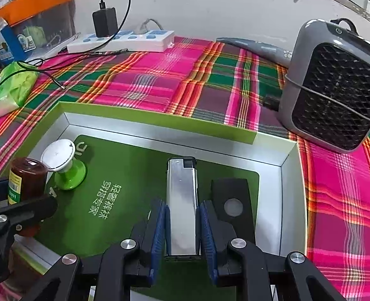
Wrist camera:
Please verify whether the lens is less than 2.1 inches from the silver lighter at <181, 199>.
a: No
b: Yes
a
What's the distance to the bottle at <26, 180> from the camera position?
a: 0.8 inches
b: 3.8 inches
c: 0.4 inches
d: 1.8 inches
b
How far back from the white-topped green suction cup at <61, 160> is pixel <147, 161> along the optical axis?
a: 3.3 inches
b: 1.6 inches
b
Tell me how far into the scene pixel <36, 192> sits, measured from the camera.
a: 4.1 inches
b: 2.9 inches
a
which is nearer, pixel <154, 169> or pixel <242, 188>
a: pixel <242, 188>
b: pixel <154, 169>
a
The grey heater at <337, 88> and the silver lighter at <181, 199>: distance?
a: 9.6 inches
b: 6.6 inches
b
